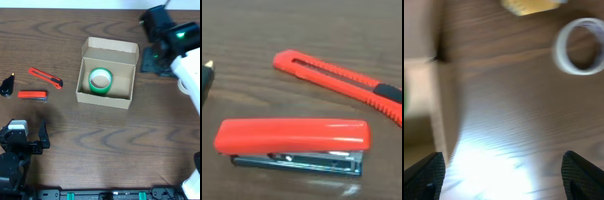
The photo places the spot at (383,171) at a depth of 0.280 m.
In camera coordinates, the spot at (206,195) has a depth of 0.270 m.
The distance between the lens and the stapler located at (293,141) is 0.259 m.
